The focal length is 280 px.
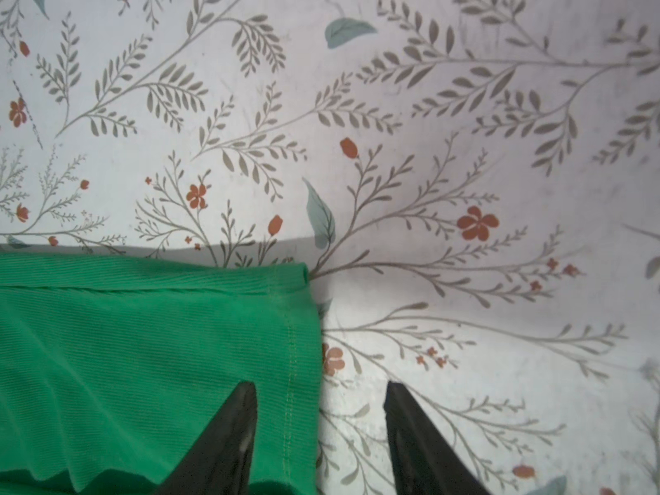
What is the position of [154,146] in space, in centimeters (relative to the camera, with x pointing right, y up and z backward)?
(-9.9, 5.3, -15.1)

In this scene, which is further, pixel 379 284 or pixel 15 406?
pixel 15 406

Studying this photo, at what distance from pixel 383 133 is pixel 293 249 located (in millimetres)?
66

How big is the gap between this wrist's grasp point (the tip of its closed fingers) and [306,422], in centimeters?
5.6

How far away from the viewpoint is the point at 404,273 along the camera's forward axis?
12.8cm

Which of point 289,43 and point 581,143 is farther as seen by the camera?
point 289,43

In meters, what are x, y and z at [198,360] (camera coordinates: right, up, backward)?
(-0.073, -0.058, -0.151)

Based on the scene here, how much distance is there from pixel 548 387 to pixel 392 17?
161 mm

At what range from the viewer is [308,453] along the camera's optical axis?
0.466ft

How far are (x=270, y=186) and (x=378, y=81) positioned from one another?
0.067 metres

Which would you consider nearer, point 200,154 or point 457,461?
point 457,461

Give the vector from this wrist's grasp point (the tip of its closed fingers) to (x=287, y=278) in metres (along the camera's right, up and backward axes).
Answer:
(-0.016, 0.034, -0.037)

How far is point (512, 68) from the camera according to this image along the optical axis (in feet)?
0.365

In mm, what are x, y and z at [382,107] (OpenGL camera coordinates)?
(23, 59, -123)

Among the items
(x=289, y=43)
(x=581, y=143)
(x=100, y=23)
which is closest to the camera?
(x=581, y=143)

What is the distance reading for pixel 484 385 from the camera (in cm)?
12.5

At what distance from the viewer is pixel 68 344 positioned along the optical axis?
16.2 cm

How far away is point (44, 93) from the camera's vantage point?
0.164 meters

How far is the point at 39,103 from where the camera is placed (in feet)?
0.544

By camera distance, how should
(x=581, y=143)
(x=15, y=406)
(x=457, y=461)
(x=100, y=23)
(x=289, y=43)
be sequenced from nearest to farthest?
1. (x=457, y=461)
2. (x=581, y=143)
3. (x=289, y=43)
4. (x=100, y=23)
5. (x=15, y=406)

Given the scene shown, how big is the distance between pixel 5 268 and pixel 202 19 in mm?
191

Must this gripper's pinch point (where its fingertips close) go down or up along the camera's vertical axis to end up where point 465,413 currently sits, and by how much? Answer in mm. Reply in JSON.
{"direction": "down", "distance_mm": 22}

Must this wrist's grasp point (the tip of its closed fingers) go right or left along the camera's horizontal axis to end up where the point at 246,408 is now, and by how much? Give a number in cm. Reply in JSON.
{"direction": "left", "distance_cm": 2.1}

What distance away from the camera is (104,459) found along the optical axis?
0.574 ft

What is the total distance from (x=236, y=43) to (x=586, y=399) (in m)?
0.217

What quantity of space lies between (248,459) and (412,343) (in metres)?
0.080

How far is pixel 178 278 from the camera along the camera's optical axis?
0.142 m
